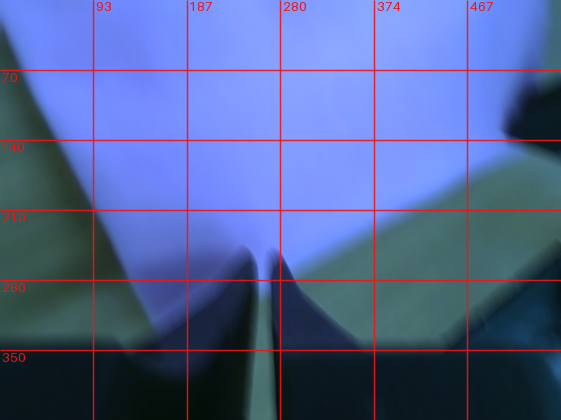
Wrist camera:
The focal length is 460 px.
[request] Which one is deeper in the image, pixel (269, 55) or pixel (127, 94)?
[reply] pixel (269, 55)
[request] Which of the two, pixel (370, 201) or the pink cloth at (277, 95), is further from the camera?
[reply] pixel (370, 201)
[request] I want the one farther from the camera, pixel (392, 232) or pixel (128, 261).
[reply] pixel (392, 232)
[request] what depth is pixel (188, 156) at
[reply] 15.4cm
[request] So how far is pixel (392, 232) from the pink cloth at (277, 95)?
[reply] 11.6cm
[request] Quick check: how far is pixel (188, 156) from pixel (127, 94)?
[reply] 2.8cm
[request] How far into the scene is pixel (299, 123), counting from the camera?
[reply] 17.5cm
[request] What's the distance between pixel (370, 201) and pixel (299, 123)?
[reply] 5.3cm
